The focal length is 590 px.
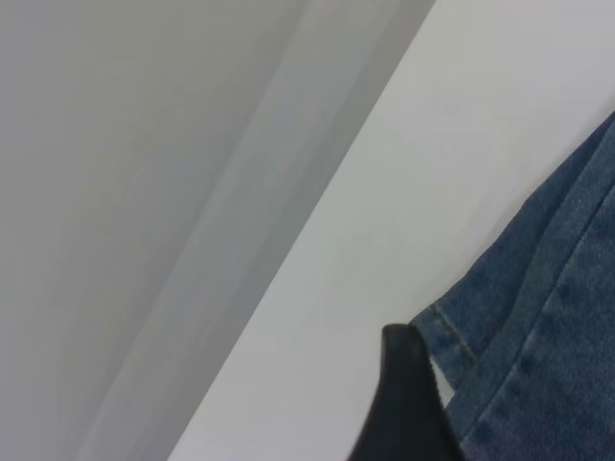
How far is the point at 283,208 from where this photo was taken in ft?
1.233

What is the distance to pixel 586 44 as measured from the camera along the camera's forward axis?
0.924ft

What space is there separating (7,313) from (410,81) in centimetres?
28.9

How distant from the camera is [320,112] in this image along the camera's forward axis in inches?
14.77

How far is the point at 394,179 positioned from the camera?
32.3 centimetres

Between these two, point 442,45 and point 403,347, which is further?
point 442,45

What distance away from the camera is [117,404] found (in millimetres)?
415

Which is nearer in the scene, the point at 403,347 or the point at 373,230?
the point at 403,347

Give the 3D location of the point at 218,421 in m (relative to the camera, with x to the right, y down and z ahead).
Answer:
(-0.057, 0.111, 0.355)

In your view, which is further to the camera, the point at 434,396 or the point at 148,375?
the point at 148,375

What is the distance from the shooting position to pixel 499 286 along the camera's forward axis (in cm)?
26.3

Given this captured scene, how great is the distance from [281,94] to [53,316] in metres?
0.211

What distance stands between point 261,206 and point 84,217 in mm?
114

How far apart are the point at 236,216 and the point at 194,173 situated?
0.134 ft

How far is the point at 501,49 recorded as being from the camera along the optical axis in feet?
1.001

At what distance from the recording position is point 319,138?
1.215ft

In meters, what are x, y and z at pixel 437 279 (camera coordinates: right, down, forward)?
(0.062, 0.022, 0.297)
